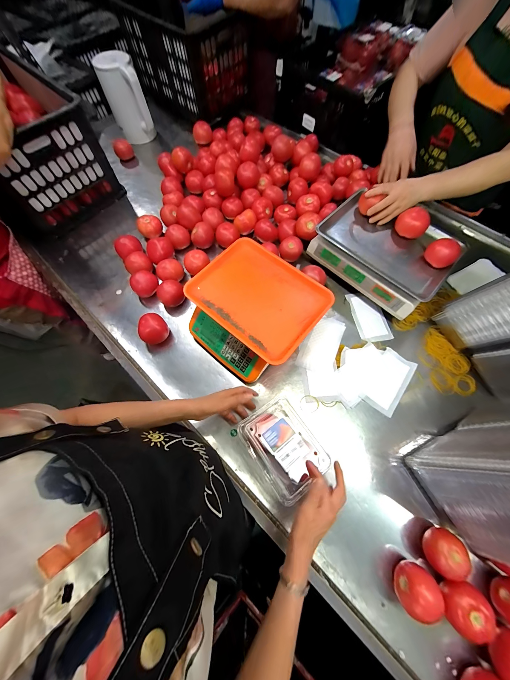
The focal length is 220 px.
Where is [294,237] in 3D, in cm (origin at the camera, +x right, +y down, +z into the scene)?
(11.9, -30.9, 67.1)

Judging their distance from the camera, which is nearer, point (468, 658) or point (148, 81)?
point (468, 658)

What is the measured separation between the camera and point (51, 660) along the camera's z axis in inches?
4.87

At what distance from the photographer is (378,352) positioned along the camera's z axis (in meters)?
0.588

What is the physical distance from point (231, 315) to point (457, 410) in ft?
1.981

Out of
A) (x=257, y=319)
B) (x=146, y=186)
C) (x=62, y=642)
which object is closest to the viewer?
(x=62, y=642)

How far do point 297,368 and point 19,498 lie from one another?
0.514m

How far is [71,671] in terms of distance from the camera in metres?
0.127

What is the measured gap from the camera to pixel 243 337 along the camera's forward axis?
496mm

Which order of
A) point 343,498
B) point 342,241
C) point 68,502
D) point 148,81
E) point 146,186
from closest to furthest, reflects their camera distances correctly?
point 68,502 < point 343,498 < point 342,241 < point 146,186 < point 148,81

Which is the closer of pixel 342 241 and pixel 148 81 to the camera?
pixel 342 241

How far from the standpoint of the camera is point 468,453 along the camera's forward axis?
0.375 metres

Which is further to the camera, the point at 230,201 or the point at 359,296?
the point at 230,201

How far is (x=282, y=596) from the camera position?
324 mm

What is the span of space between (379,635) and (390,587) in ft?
0.235

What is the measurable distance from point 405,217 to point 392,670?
3.084 ft

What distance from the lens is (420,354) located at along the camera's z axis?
61.3 centimetres

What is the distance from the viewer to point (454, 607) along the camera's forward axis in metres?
0.385

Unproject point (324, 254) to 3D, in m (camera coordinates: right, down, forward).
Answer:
(0.203, -0.251, 0.654)

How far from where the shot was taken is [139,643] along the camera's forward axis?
0.471ft

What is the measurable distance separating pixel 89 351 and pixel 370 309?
1.597m

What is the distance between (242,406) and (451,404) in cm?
52.4

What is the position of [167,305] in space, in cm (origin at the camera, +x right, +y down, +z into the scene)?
(-25.4, -10.0, 65.0)
